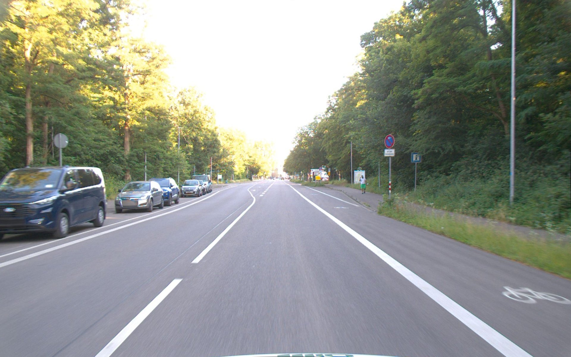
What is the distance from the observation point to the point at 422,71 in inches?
1273

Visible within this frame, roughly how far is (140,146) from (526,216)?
36.8 m

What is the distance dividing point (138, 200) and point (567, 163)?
60.0 feet

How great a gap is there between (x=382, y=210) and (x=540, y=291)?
15.3m

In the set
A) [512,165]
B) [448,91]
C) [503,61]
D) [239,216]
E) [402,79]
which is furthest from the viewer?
[402,79]

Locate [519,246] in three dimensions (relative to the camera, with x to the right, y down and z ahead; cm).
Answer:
(464, 137, 971)

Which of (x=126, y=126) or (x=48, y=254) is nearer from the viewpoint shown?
(x=48, y=254)

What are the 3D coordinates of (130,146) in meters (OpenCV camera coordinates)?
(-15.07, -2.63, 45.26)

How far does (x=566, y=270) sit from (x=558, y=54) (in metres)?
13.0

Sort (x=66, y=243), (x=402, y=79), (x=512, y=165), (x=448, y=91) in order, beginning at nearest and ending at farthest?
(x=66, y=243)
(x=512, y=165)
(x=448, y=91)
(x=402, y=79)

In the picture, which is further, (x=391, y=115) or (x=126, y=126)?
(x=126, y=126)

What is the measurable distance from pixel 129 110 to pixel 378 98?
2338cm

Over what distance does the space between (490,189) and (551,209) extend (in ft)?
15.3

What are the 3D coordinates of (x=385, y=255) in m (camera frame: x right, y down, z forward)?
(1.99, 1.58, 9.97)

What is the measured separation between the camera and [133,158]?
4571 cm

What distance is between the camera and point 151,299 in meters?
6.30

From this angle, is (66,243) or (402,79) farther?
(402,79)

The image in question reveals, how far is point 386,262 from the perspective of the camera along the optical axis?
903 cm

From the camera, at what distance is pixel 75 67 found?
88.5ft

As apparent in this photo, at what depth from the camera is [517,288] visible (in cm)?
717

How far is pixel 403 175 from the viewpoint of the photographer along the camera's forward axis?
3730cm

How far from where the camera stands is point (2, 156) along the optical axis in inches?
896

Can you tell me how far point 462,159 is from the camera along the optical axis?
2679 cm
